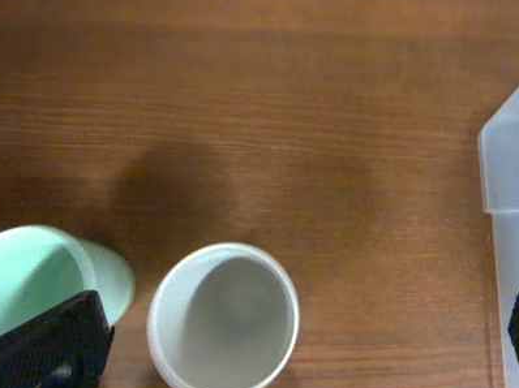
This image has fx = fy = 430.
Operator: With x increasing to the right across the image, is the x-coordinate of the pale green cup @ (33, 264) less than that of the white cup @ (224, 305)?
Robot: yes
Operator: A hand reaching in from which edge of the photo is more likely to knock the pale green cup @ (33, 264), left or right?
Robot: left
